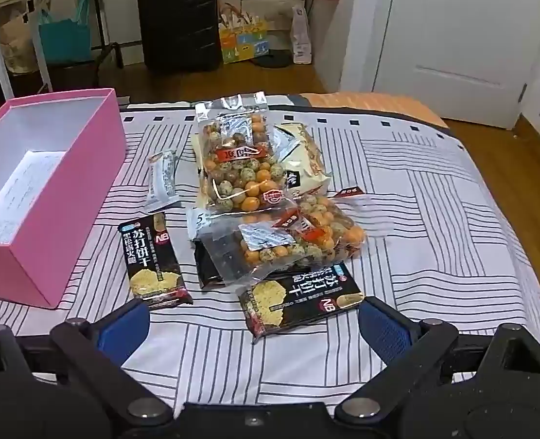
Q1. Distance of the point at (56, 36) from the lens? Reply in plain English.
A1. Roughly 1251 millimeters.

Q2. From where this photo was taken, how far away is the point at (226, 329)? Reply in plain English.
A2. I'd estimate 337 millimeters.

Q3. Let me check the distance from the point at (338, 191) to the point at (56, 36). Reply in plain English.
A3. 1505 millimeters or so.

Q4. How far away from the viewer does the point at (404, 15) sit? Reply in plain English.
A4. That's 1191 millimeters.

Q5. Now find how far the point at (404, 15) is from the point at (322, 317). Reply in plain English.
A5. Straight line: 1317 millimeters.

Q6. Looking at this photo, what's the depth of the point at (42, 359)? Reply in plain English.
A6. Depth: 75 millimeters.

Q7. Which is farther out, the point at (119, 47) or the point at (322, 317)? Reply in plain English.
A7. Probably the point at (119, 47).

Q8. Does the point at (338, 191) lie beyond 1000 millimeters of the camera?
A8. No

